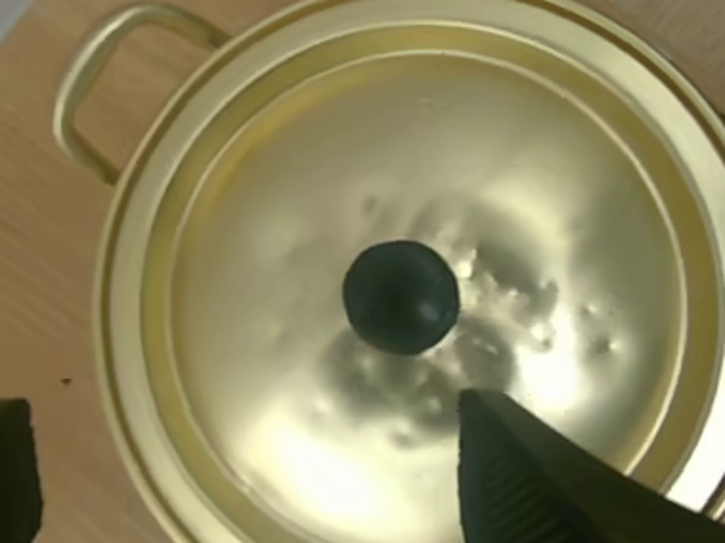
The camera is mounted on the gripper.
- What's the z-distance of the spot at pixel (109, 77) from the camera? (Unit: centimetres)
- 28.5 centimetres.
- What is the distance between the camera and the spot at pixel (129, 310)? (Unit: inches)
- 7.8 inches.
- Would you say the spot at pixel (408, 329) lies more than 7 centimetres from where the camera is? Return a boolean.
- True
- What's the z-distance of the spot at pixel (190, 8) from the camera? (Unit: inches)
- 11.1 inches.
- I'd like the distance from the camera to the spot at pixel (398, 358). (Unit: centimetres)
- 18.5 centimetres.
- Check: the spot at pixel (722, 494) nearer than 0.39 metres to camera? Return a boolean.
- True
